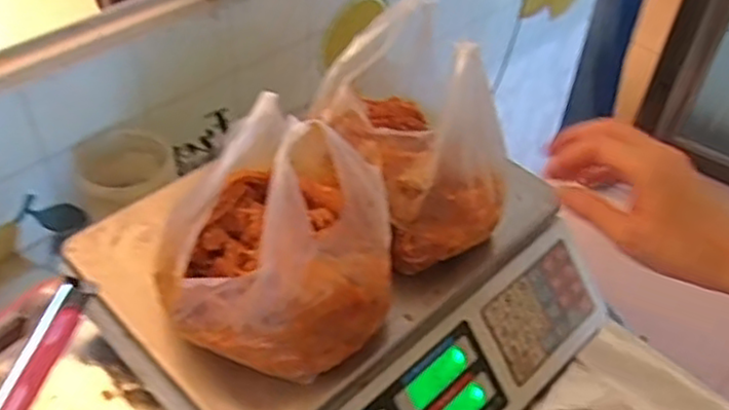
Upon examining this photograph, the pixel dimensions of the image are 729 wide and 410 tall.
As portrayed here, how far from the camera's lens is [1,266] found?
25.47 inches

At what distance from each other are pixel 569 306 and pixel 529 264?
2.36 inches

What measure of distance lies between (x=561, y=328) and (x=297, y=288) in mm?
264

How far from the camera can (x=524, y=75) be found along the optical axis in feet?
3.937

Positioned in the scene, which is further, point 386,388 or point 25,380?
point 386,388

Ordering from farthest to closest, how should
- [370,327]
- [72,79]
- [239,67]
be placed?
[239,67] > [72,79] > [370,327]

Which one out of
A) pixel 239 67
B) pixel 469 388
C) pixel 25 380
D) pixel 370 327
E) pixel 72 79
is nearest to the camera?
pixel 25 380

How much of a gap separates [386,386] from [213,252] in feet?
0.484

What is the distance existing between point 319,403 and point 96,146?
34.6 cm

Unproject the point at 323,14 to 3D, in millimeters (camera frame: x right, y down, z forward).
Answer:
(-45, -210, 789)

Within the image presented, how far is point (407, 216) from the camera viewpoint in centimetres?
49.6

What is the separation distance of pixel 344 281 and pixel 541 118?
99.0cm

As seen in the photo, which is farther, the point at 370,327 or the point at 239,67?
the point at 239,67

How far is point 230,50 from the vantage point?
717 millimetres

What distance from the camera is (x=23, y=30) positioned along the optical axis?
215.3 cm

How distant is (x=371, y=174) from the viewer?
17.91 inches

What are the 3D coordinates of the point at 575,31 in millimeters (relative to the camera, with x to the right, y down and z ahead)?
(381, -314, 1275)

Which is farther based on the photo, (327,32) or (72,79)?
(327,32)

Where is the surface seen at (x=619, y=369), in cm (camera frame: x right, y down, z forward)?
(21.4, 13.8, 59.6)

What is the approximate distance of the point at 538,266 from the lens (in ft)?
1.901

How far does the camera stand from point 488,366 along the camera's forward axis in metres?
0.541

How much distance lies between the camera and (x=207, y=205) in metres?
0.445

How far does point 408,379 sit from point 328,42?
0.446 m
